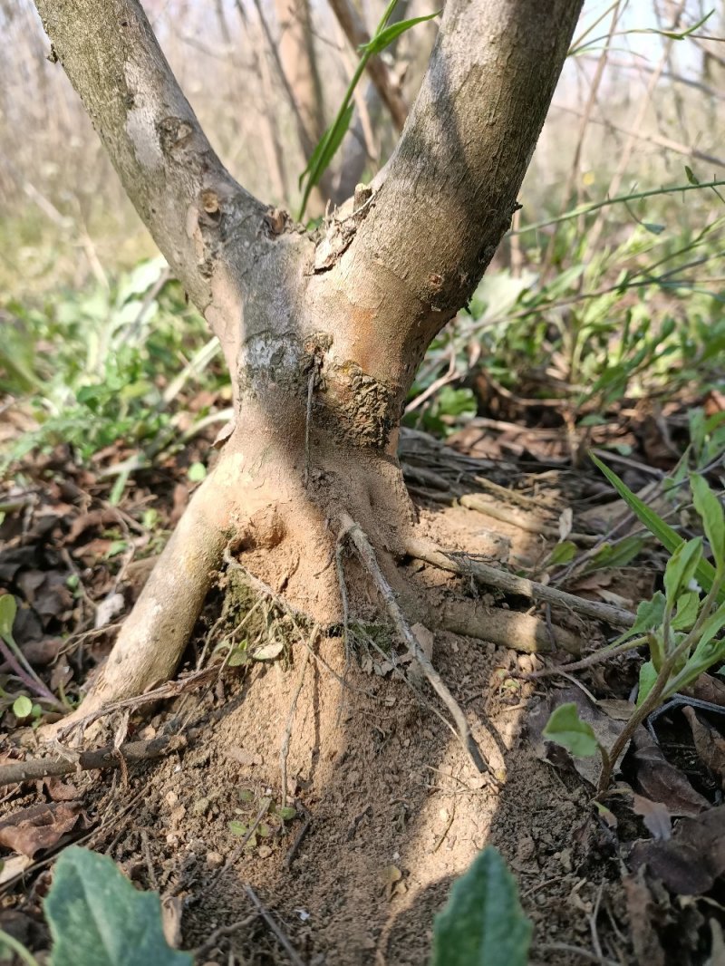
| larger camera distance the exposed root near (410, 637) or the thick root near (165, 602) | the thick root |
